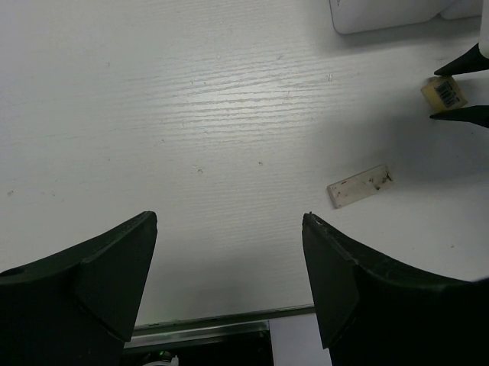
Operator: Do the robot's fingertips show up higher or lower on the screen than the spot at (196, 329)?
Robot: Higher.
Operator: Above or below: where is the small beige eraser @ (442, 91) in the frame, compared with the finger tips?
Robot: Above.
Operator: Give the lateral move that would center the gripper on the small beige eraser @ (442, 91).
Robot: 0.181 m to the right.
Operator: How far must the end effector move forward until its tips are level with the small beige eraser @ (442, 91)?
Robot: About 0.146 m.
